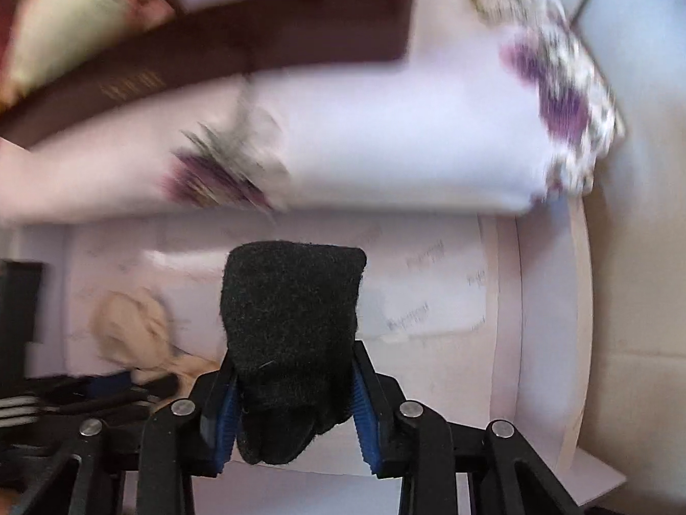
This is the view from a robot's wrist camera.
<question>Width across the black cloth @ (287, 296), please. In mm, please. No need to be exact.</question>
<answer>42</answer>
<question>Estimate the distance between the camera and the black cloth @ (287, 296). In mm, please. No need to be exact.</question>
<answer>99</answer>
